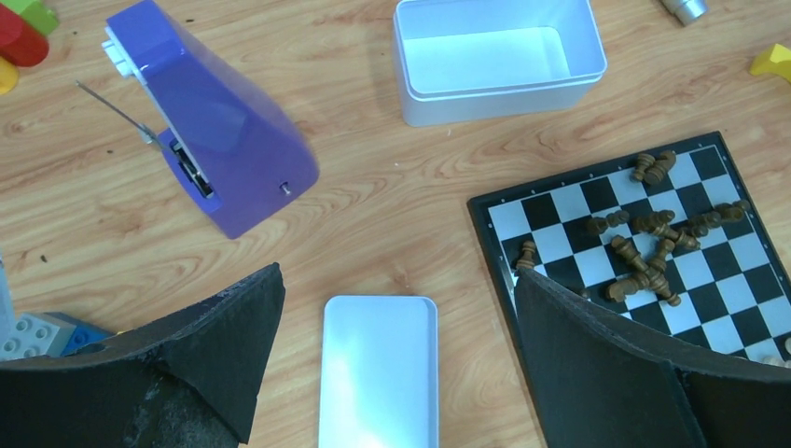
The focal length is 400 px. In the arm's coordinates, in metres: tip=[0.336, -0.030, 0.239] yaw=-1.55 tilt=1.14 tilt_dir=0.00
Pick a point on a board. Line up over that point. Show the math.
Board: pixel (726, 277)
Spot straight below the gripper: (388, 307)
Error right in the image ≈ 0.325 m
Error up in the image ≈ 0.030 m
Image right, in the arm's axes = (cos(yaw), sin(yaw)) = (cos(-1.55), sin(-1.55)) = (0.021, -1.000)
Image up, in the arm's axes = (-sin(yaw), cos(yaw)) = (1.000, 0.021)
Move = error right × image right + error up × image up = 0.325 × (0.021, -1.000) + 0.030 × (1.000, 0.021) = (0.037, -0.324) m
New position = tip + move = (0.336, -0.030) + (0.037, -0.324) = (0.373, -0.354) m
Length of the move = √(0.037² + (-0.324)²) = 0.326 m
Already lined up (within 0.02 m)? 0.326 ≥ 0.02, so no
